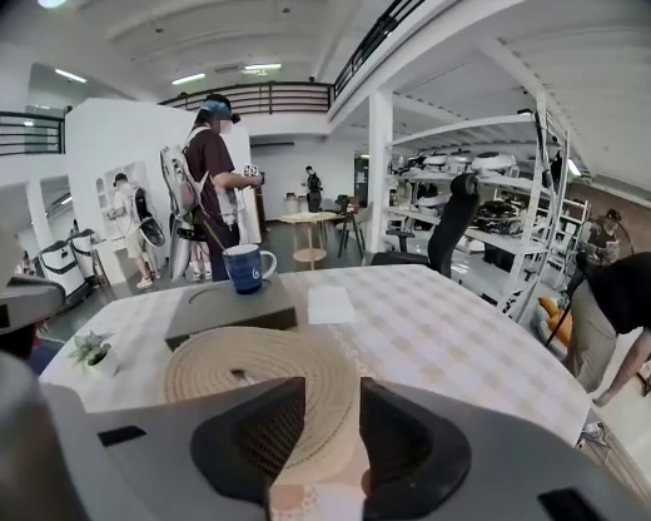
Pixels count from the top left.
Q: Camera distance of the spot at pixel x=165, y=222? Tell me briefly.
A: 280 centimeters or so.
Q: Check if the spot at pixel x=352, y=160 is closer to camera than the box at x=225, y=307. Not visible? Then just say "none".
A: No
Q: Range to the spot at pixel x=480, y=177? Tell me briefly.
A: Roughly 109 centimeters from the viewpoint.
